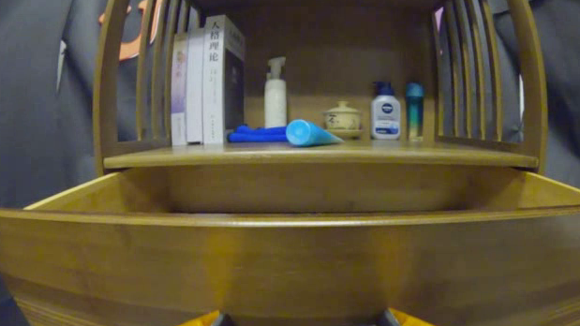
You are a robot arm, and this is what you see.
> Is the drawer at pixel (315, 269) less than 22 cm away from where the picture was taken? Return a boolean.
true
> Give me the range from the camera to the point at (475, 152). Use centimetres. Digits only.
31.3
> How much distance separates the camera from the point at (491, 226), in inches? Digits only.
4.6
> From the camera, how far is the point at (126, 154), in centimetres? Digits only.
35.4
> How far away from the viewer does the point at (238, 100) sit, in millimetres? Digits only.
591
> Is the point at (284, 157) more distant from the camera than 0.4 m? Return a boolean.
false
